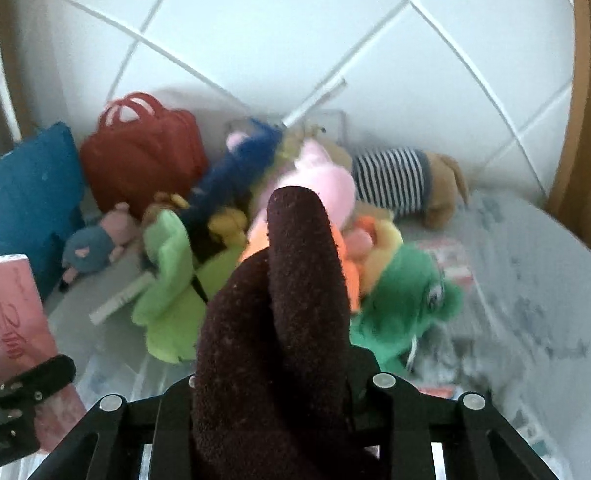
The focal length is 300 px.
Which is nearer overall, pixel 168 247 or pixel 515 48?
pixel 168 247

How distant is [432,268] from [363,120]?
1.539 feet

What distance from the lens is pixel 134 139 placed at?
52.5 centimetres

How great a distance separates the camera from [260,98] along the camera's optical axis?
0.602 m

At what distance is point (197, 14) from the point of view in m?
0.481

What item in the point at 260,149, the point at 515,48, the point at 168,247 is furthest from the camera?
the point at 515,48

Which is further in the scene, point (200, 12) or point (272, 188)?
point (200, 12)

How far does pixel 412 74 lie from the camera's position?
0.537 meters

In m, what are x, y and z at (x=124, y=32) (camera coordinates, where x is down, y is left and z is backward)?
(-0.487, 0.399, -0.493)

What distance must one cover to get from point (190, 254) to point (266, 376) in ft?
0.919

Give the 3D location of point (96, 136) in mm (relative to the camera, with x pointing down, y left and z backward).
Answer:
(-233, 446, -538)

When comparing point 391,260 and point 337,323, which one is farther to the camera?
point 391,260

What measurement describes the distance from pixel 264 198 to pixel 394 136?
1.337 feet

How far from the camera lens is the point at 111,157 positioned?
539 mm

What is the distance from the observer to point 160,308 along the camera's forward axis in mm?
290

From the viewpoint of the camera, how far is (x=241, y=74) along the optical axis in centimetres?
57.0

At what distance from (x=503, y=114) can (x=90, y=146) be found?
0.966 meters

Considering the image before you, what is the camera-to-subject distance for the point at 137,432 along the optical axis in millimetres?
62

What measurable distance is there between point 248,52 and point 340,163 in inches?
12.36

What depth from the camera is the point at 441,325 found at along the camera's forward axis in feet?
0.915

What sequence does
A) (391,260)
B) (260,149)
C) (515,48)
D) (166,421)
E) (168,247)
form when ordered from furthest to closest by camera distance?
(515,48)
(260,149)
(168,247)
(391,260)
(166,421)

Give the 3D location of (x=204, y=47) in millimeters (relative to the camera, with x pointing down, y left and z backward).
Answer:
(-416, 195, -531)

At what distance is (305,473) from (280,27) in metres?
0.663
